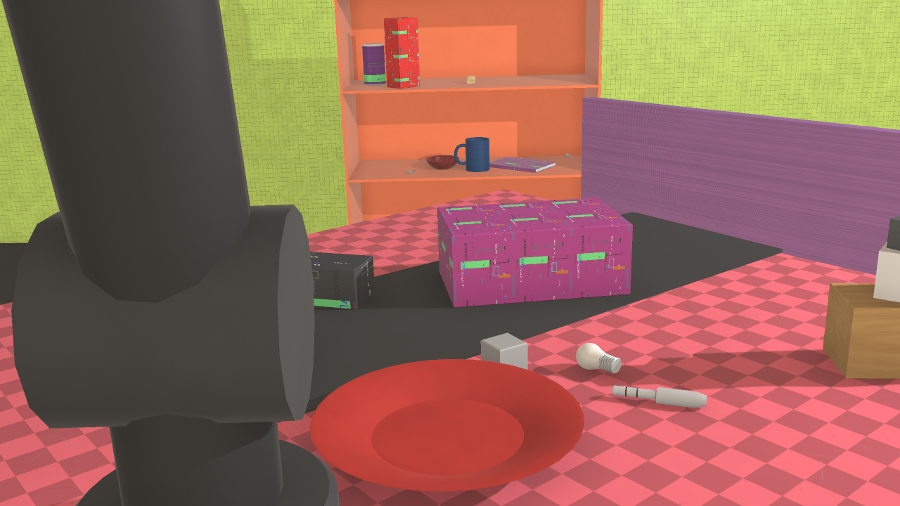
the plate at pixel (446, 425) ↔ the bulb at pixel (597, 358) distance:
134mm
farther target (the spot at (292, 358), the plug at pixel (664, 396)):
the plug at pixel (664, 396)
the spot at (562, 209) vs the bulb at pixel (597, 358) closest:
the bulb at pixel (597, 358)
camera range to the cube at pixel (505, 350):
627mm
